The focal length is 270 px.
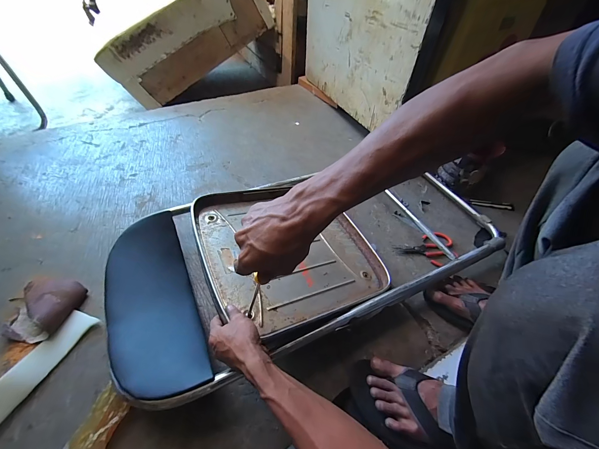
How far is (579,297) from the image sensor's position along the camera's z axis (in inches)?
6.60

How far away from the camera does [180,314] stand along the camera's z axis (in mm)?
545

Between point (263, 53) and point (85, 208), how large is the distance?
1.15 metres

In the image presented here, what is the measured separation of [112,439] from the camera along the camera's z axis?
45.0 centimetres

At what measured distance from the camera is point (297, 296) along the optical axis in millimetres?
535

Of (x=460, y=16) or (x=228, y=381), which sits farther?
(x=460, y=16)

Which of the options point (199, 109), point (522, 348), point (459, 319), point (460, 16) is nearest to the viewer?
point (522, 348)

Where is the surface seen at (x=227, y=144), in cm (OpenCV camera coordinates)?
(-25.1, -28.1, 93.5)

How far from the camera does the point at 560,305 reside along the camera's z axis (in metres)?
0.17

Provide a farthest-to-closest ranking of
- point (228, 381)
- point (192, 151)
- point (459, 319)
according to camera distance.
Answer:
point (192, 151) → point (459, 319) → point (228, 381)

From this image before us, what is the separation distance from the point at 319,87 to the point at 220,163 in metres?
0.57

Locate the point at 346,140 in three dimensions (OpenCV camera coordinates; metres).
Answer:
(0.174, -0.312, 0.996)

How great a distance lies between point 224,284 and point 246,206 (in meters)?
0.23

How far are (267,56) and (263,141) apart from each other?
0.71 metres

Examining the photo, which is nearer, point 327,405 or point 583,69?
point 583,69

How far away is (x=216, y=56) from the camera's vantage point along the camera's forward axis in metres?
1.19

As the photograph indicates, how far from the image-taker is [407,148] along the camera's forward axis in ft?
0.82

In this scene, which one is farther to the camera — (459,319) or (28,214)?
(28,214)

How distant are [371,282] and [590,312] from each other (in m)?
0.46

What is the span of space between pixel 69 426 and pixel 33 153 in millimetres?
823

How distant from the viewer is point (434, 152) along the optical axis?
255mm

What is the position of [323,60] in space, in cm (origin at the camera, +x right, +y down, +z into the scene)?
(9.1, -63.5, 103.4)

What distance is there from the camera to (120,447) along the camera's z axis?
1.460ft
